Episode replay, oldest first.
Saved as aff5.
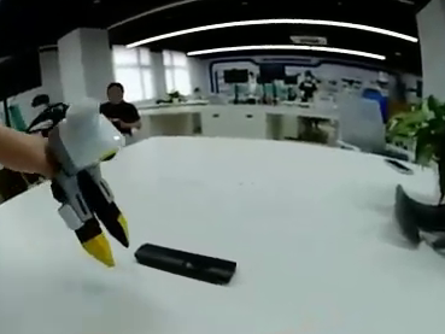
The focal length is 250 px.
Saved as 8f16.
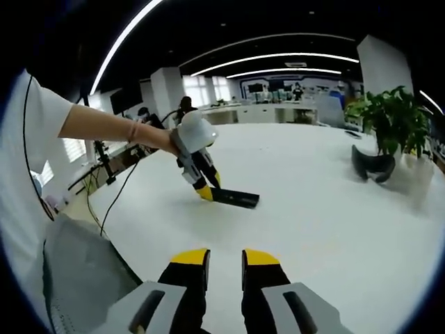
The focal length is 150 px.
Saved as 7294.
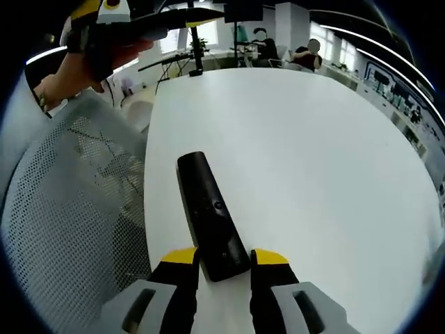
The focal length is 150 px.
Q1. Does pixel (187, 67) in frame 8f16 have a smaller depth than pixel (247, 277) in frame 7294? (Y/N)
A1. N

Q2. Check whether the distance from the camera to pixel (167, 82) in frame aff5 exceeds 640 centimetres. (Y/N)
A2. N

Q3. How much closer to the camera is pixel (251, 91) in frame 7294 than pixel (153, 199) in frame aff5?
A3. 20.0 centimetres

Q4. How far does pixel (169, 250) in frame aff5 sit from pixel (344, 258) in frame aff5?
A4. 27.3 centimetres

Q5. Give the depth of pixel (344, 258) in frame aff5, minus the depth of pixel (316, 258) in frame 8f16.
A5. 16.8 centimetres

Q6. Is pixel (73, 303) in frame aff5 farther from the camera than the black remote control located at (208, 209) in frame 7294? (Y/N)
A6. Y

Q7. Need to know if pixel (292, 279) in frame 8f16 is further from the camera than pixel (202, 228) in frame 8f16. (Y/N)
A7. N

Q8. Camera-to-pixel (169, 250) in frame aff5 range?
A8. 35.6 centimetres

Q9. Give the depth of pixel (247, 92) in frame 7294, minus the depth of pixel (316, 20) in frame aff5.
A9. -269.6 centimetres

